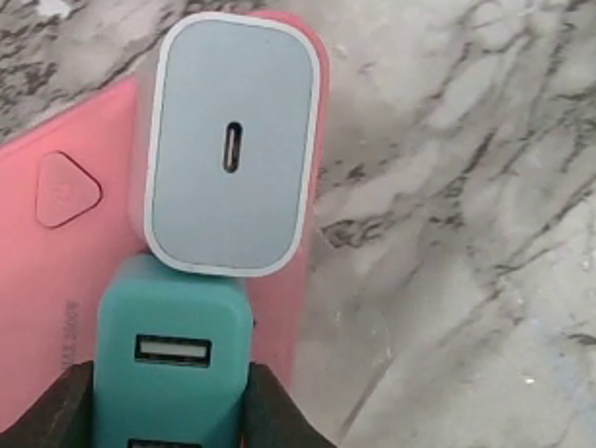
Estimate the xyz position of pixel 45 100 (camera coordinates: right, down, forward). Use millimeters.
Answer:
(-66, -33, 198)

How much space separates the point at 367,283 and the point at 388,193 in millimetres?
24

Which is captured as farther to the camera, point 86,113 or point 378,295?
point 378,295

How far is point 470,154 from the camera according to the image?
8.27 inches

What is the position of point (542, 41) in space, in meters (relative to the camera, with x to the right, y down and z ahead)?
(0.063, -0.047, 0.211)

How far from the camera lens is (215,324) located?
12.5 cm

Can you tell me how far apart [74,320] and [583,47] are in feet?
0.485

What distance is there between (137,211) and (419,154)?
3.84 inches

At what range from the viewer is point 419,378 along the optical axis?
0.211 m

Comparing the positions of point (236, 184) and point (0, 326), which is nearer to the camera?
point (236, 184)

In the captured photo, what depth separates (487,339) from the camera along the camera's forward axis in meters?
0.213

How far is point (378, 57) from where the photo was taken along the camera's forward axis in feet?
0.677

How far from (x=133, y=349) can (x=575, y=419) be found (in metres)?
0.143

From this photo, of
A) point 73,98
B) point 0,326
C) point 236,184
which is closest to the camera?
point 236,184

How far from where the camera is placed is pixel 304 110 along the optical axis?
0.129m

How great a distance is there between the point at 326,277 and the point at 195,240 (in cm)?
8.6

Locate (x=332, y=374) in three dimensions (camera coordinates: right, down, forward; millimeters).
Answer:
(9, 41, 209)

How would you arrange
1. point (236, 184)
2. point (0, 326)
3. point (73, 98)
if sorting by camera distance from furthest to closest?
point (73, 98) → point (0, 326) → point (236, 184)

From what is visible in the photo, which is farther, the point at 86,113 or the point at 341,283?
the point at 341,283

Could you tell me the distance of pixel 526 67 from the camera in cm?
21.1

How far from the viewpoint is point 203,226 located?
126 millimetres

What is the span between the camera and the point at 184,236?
0.411ft

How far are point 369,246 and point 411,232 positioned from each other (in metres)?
0.012
